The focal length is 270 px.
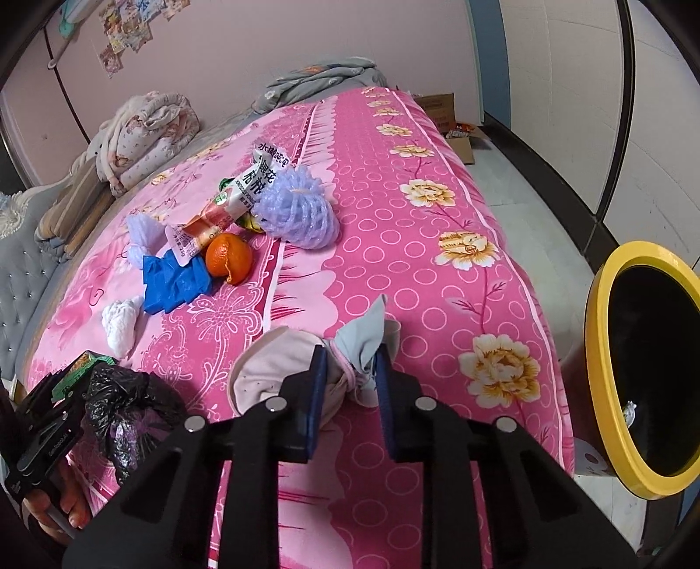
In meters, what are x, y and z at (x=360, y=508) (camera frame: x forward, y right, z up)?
(0.087, 0.004, -0.098)

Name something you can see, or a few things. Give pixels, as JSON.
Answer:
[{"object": "yellow-rimmed bin", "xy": [604, 350]}]

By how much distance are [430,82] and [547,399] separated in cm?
170.5

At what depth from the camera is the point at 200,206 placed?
334 millimetres

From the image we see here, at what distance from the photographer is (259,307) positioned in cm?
17.6

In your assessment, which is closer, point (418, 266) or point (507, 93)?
point (418, 266)

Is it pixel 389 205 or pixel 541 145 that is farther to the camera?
pixel 541 145

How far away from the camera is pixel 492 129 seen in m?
1.27

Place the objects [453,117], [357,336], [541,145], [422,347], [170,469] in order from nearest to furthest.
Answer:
[170,469] → [357,336] → [422,347] → [541,145] → [453,117]

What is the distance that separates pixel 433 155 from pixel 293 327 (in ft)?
0.85

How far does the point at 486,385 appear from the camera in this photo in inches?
4.81

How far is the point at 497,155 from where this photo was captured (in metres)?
1.26

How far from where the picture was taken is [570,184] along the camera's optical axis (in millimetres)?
712

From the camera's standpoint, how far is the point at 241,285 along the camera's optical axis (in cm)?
20.0

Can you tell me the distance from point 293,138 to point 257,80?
135.8cm

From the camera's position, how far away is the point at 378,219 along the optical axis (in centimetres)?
21.4

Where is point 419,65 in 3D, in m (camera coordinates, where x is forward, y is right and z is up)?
(1.126, 0.390, 1.256)

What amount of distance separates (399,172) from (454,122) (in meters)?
1.30
